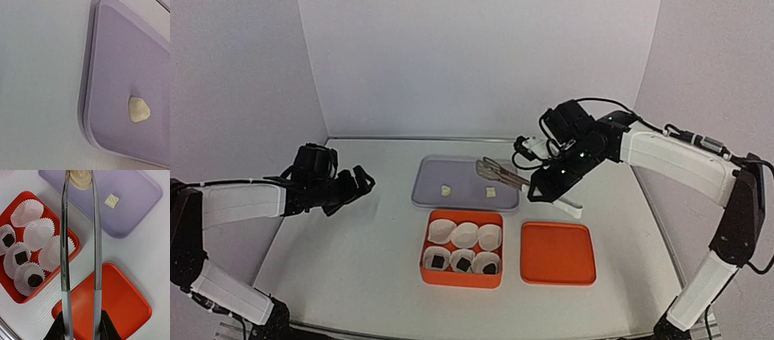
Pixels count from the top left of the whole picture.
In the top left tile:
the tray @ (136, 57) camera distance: 369 mm
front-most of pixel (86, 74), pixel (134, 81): pixel (86, 74)
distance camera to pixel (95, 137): 276 mm
